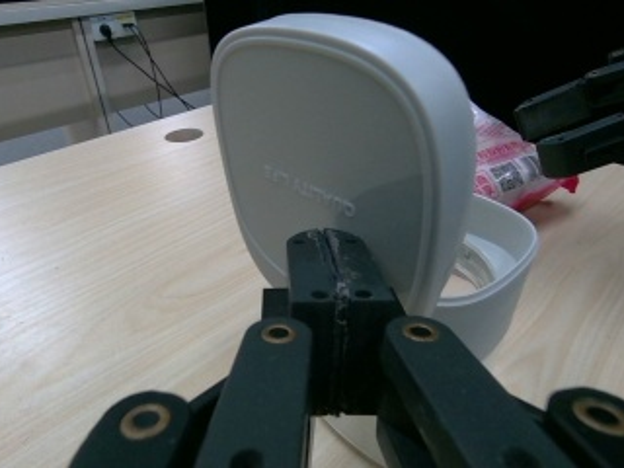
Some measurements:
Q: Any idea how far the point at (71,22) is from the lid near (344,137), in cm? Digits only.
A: 178.0
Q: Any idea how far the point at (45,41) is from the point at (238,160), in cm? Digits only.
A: 174.4
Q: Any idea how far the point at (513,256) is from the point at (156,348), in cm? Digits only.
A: 19.6
